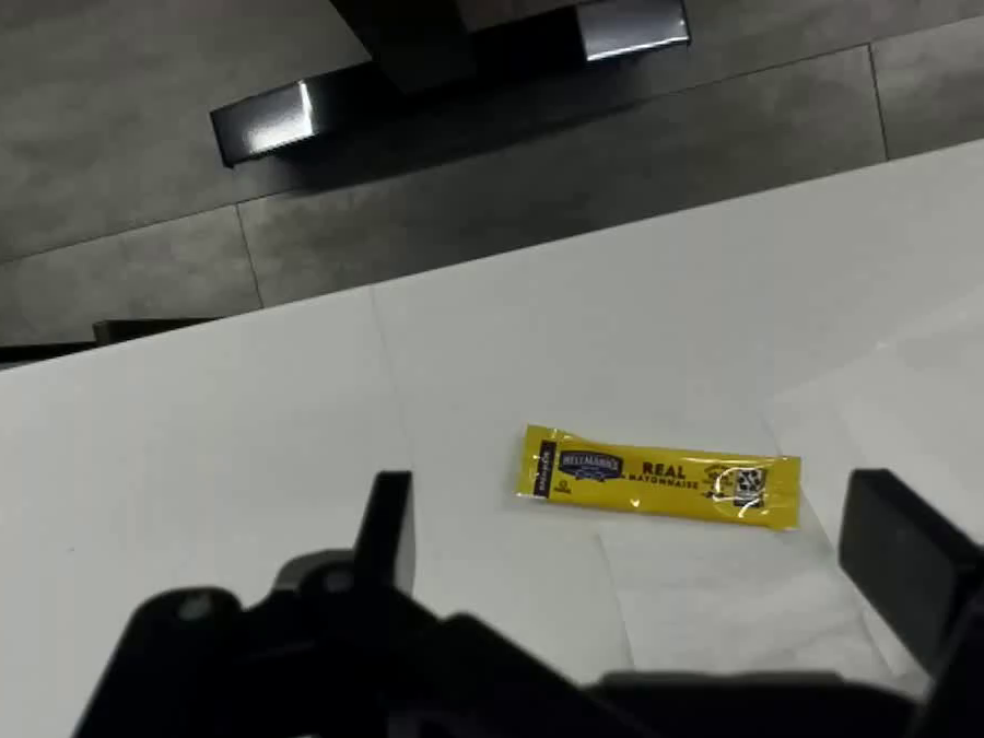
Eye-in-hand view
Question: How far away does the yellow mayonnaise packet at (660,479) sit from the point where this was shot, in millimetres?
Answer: 313

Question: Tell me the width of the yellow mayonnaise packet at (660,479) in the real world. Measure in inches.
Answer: 1.1

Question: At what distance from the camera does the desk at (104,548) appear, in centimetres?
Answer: 34.7

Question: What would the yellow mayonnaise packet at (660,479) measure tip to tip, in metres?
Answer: 0.109

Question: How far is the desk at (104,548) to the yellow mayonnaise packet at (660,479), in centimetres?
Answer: 23.8

